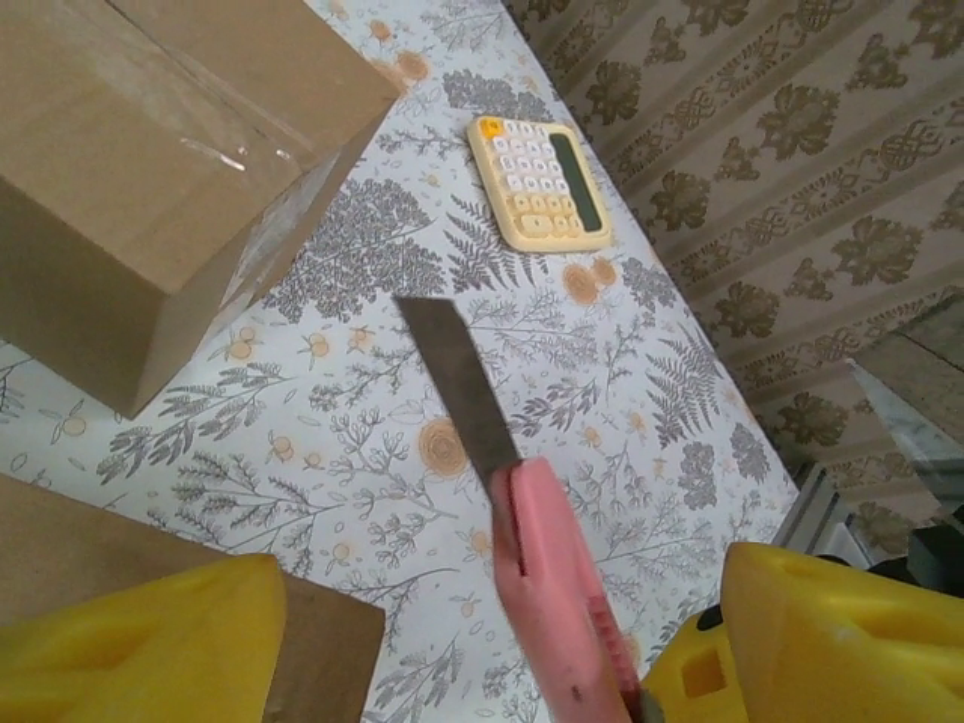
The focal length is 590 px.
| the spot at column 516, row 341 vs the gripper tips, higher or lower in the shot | Higher. |
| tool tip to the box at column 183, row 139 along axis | 12.7 centimetres. |
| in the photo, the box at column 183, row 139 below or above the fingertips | Above. |
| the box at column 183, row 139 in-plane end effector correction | Left: 9.9 centimetres; up: 5.5 centimetres. |
